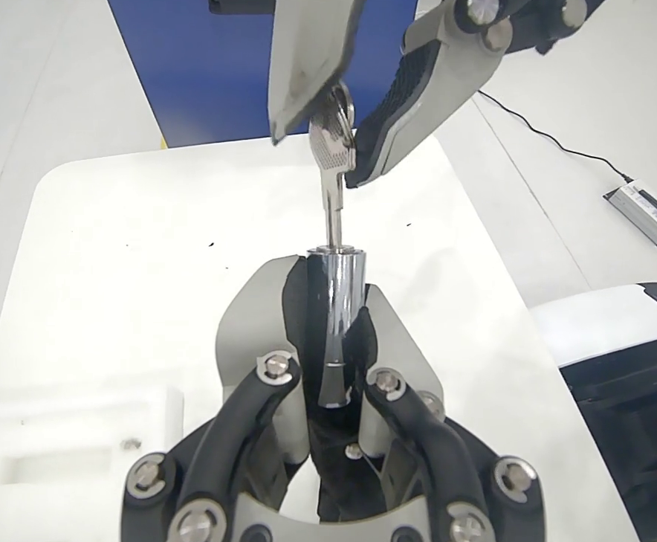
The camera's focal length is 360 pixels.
The distance from the camera to the blue cabinet located at (176, 27) comes out to 48.4 cm.
The spot at pixel (643, 96) is at a depth of 182.6 cm.
The camera is separated from the spot at pixel (175, 504) by 6.3 cm.
